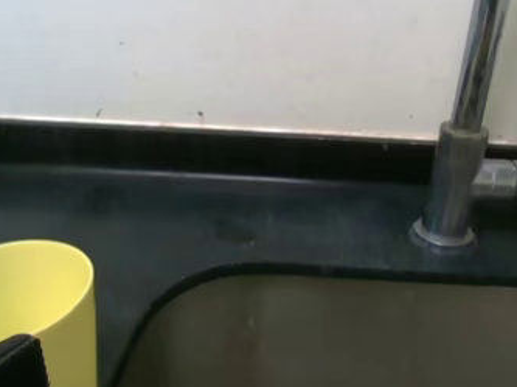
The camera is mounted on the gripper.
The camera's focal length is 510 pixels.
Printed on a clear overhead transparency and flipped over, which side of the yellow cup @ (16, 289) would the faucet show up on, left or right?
Left.
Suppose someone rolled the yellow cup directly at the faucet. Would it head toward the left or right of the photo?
Right.
